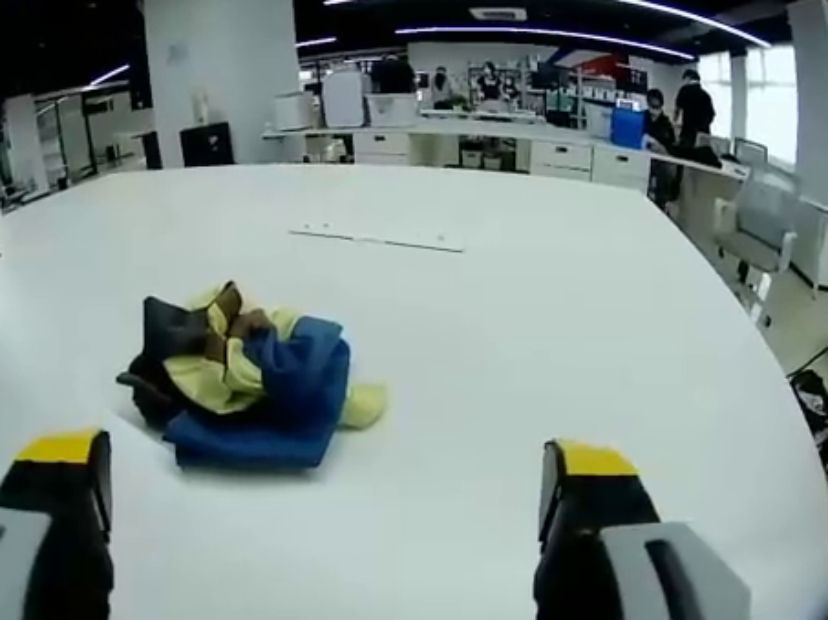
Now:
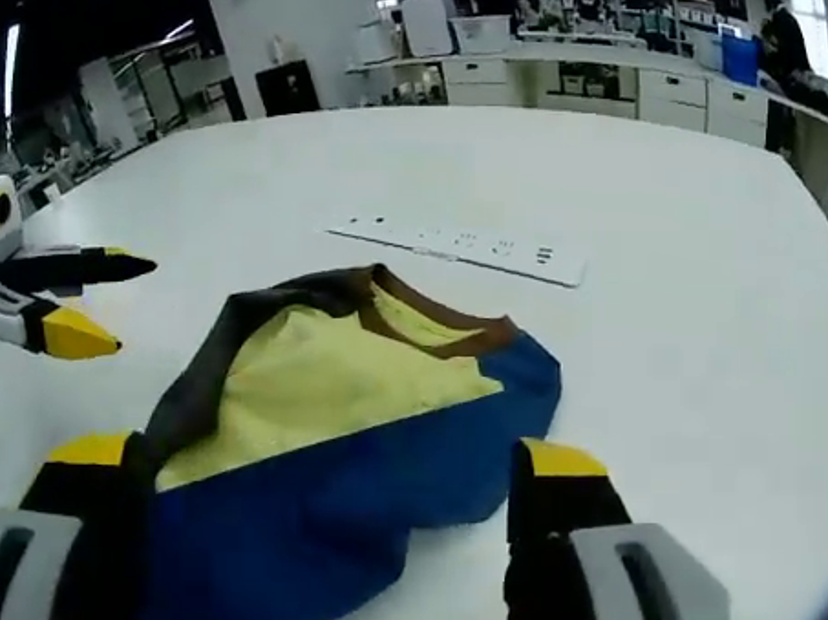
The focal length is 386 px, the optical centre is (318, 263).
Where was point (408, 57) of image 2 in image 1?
[322, 127]
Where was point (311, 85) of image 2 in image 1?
[230, 146]
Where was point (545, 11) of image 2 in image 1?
[452, 91]
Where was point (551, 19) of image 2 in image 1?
[456, 98]
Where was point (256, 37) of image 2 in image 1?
[186, 95]
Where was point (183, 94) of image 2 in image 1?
[96, 145]
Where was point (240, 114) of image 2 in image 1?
[158, 166]
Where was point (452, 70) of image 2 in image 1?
[361, 141]
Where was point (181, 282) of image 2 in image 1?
[176, 260]
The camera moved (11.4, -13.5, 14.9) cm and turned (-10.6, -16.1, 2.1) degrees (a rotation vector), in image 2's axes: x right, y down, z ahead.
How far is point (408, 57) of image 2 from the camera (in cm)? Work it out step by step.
In image 1: (322, 127)
Lens distortion: too large to triangulate
Depth ≈ 210.0 cm
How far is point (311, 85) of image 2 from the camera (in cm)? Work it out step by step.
In image 1: (230, 146)
Lens distortion: too large to triangulate
Depth ≈ 243.2 cm
